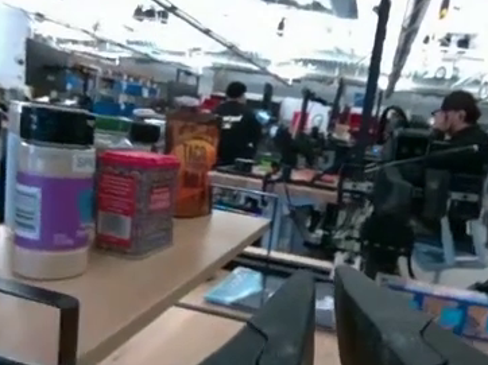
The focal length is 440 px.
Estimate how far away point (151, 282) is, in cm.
31.5
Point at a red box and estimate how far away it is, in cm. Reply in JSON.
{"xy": [134, 198], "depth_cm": 34.6}
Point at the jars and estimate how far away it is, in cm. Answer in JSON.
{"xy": [54, 186], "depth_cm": 28.3}
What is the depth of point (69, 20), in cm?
480.4
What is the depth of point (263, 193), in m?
2.408
